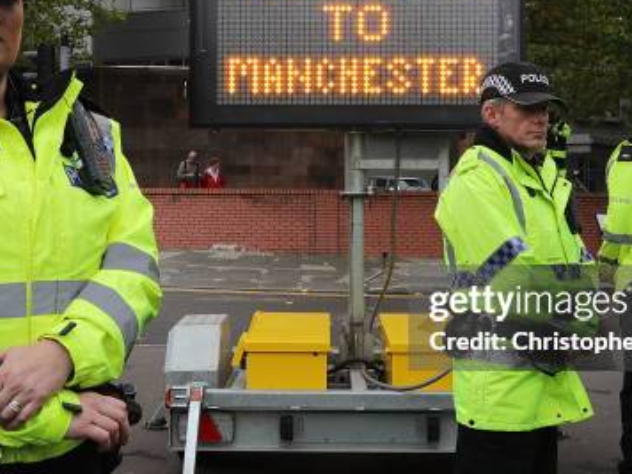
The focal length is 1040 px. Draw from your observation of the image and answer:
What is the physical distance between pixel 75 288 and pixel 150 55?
36.1 metres

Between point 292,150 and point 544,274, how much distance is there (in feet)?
78.7

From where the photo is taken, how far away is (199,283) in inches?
658

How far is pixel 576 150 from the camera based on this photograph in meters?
24.0

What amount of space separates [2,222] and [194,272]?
15939 mm

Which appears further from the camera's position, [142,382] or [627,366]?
[142,382]

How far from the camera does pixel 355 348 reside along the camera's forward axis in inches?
252

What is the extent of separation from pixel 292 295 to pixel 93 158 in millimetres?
12986

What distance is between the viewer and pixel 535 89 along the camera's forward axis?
3832 mm

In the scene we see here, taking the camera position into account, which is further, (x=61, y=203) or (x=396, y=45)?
(x=396, y=45)

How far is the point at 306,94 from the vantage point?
5.84 m

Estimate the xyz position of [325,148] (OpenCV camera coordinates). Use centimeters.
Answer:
(26, -234, 2737)

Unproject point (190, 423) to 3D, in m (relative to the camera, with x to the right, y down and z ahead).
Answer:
(-0.64, 0.95, 5.33)

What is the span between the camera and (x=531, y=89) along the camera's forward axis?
12.6 feet

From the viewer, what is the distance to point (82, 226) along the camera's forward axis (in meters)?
2.42

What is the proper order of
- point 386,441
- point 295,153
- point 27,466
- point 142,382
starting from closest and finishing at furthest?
point 27,466 → point 386,441 → point 142,382 → point 295,153

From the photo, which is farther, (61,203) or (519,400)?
(519,400)

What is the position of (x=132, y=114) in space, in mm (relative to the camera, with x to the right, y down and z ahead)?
(-5075, -3383, 28615)

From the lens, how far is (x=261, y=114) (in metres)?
5.86

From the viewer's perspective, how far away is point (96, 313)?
233 cm

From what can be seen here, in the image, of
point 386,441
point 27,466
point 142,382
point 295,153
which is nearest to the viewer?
point 27,466

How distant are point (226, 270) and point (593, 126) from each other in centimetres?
2591

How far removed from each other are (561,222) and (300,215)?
17509mm
